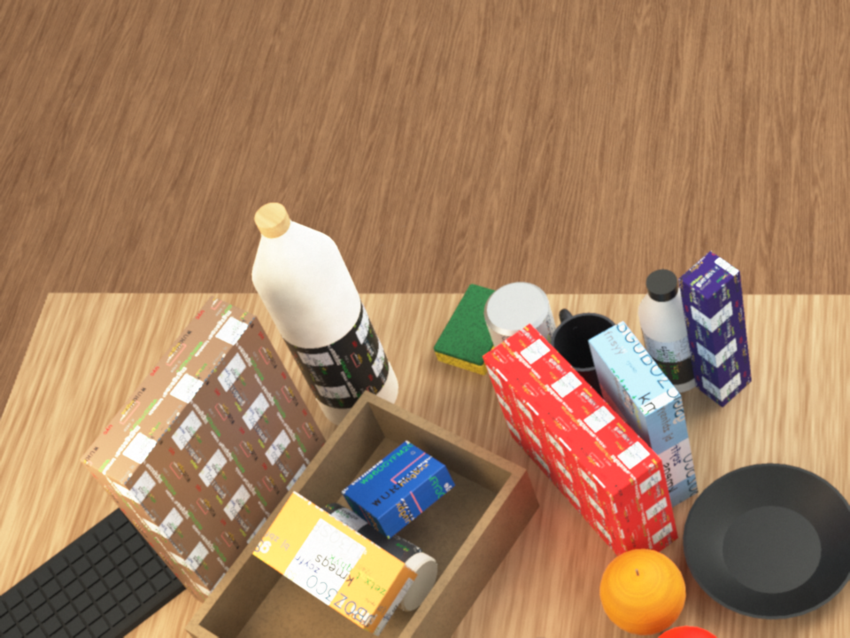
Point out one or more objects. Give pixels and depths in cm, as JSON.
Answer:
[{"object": "box", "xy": [207, 445], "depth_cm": 135.8}]

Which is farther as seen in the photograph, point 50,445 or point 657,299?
point 50,445

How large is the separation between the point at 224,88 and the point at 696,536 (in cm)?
196.3

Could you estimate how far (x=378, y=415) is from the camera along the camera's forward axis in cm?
154.4

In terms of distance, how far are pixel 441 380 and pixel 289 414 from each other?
22.2 cm

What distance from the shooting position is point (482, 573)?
144.6 centimetres

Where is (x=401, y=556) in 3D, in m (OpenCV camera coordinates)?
(-0.022, 0.226, 1.431)

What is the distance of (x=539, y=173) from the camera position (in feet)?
9.164

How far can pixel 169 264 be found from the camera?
2.879 meters

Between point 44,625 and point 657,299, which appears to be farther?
point 44,625

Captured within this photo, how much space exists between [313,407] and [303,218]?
1270mm

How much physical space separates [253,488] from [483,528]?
0.741 feet

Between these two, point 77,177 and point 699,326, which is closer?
point 699,326

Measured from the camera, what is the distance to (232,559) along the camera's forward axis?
1.459m

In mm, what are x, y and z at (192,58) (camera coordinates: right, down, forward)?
(-498, -557, 3207)

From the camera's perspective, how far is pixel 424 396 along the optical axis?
160.9cm

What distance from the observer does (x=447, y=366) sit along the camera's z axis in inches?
63.96

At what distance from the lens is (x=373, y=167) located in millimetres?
2901
